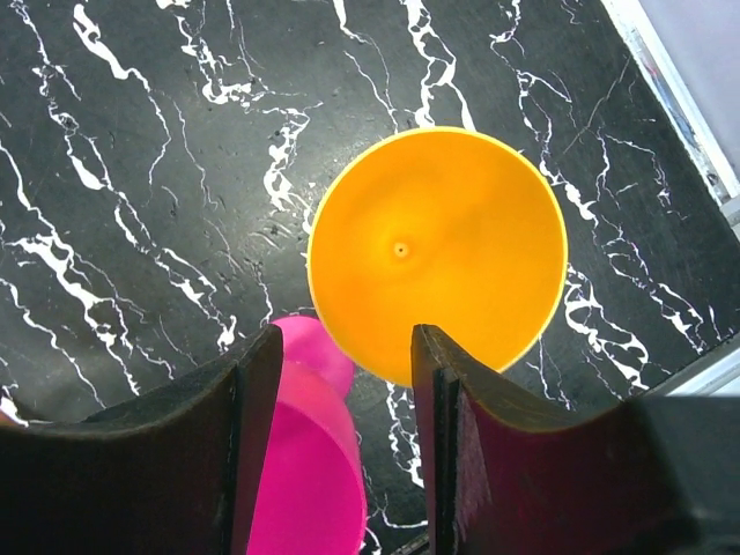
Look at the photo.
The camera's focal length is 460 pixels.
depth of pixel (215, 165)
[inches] 11.7 in
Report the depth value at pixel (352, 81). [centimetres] 29.5 cm
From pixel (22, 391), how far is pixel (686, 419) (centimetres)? 38.4 cm
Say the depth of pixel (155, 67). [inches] 11.4 in
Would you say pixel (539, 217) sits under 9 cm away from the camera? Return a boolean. false
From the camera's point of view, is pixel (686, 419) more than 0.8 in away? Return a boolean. true
